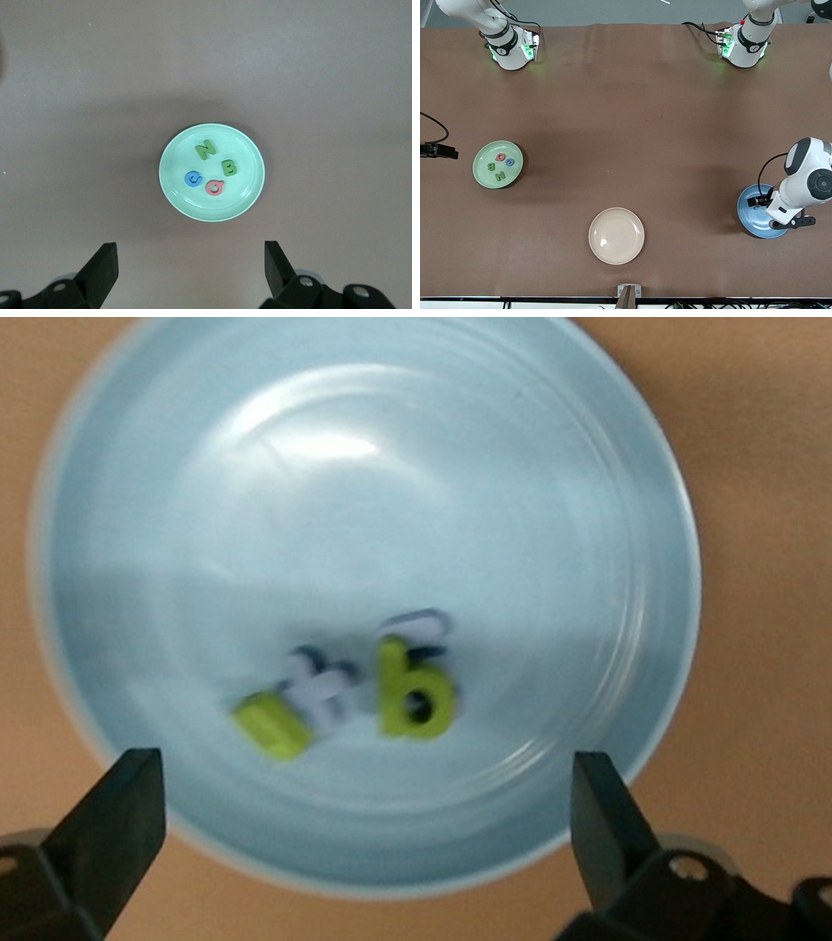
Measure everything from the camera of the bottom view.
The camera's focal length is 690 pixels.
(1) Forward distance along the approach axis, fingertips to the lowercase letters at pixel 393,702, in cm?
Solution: 5.2 cm
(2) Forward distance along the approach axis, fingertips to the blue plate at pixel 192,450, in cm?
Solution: 6.4 cm
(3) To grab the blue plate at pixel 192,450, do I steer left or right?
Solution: left
